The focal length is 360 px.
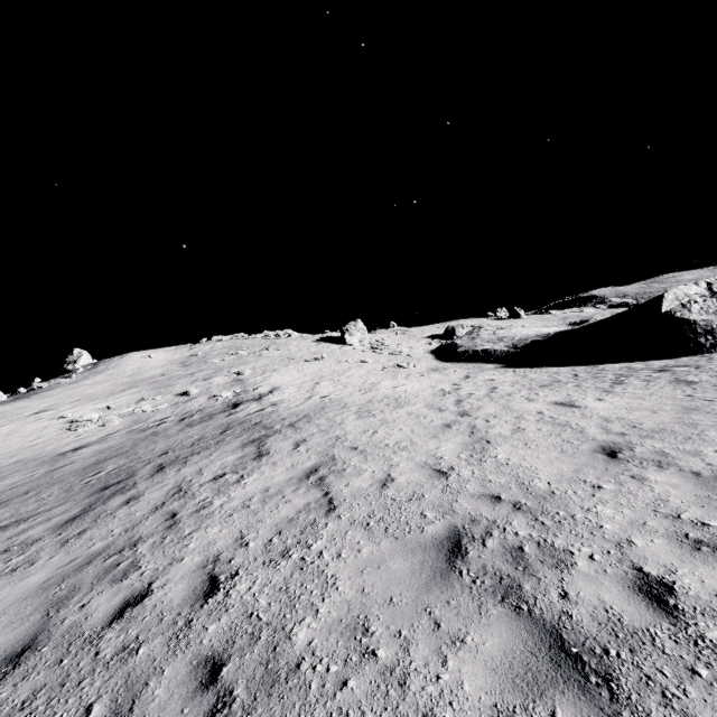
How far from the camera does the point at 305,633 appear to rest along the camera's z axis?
3551mm

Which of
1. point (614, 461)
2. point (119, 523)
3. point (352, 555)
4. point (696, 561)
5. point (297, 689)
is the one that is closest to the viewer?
point (297, 689)

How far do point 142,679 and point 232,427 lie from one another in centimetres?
1085

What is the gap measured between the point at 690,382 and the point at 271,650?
16.3 meters

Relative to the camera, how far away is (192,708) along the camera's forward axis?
3.01 metres

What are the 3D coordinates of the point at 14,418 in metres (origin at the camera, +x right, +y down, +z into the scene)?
(-20.72, 3.60, 21.56)

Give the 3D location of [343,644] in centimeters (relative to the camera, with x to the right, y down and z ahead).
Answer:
(-14, 266, 333)

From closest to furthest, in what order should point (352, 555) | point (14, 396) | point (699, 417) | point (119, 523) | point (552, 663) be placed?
point (552, 663)
point (352, 555)
point (119, 523)
point (699, 417)
point (14, 396)

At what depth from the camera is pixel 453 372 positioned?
26359mm

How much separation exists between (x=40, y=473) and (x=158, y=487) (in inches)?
300

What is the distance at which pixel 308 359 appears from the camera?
34.4 meters

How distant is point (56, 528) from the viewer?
745 centimetres

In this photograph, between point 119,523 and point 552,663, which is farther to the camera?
point 119,523

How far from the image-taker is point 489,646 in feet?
9.88

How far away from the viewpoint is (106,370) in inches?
1533

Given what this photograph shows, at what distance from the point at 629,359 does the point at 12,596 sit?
32556 mm

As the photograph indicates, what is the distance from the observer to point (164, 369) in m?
37.6

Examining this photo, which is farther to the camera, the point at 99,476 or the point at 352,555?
the point at 99,476

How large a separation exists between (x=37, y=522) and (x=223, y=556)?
5.96 m

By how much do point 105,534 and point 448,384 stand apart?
53.4 feet

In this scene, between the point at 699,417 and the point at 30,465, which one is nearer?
the point at 699,417

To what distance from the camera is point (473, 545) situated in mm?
4426

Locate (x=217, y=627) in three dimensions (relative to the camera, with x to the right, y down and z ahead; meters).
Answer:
(-1.52, 2.90, 3.87)
